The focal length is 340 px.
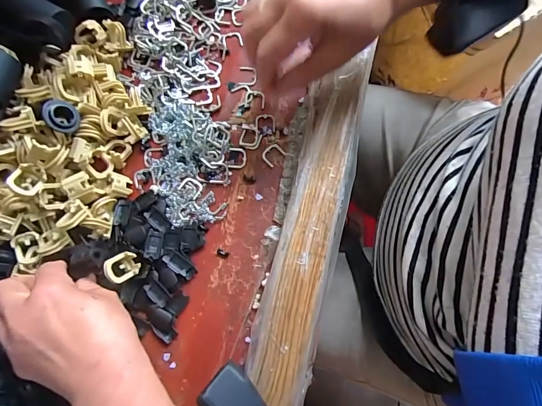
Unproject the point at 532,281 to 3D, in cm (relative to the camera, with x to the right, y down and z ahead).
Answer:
(10.6, 3.2, 13.8)

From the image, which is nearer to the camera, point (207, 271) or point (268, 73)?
point (268, 73)

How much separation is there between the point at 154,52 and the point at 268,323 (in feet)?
0.89

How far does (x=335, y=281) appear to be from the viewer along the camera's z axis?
412 millimetres

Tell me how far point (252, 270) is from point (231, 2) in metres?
0.26

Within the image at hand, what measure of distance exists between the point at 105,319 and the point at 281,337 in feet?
0.42

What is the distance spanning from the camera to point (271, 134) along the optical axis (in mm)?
318

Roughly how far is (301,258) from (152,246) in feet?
0.41

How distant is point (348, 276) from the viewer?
41.3 cm

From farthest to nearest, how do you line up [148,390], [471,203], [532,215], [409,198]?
[409,198]
[471,203]
[148,390]
[532,215]

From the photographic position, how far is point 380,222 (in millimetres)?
360

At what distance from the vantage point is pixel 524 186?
152 mm

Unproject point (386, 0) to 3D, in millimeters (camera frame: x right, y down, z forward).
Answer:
(77, -135, 228)

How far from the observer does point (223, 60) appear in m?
0.33

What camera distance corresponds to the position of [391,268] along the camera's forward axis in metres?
0.32

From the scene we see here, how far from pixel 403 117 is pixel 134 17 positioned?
12.22 inches

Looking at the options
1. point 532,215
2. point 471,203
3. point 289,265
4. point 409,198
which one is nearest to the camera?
point 532,215

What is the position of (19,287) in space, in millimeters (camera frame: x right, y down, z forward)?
(-177, 60, 241)

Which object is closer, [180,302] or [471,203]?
[471,203]

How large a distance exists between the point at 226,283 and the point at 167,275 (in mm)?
50

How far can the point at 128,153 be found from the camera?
0.31 meters

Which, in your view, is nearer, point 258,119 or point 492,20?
point 492,20

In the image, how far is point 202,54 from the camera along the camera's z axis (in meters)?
0.33
